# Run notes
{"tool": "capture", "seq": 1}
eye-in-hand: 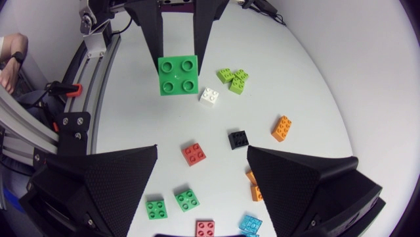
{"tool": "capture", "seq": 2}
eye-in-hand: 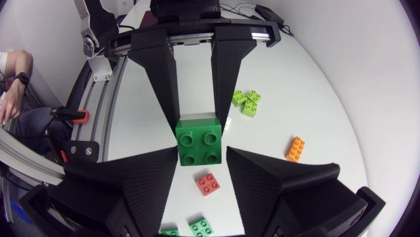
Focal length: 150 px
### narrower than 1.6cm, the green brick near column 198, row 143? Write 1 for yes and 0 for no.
0

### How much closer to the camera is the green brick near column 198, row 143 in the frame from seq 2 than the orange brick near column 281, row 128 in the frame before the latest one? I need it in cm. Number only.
18.9

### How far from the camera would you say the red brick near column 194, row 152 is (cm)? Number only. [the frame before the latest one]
25.4

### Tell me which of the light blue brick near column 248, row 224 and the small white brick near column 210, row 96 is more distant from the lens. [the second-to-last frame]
small white brick

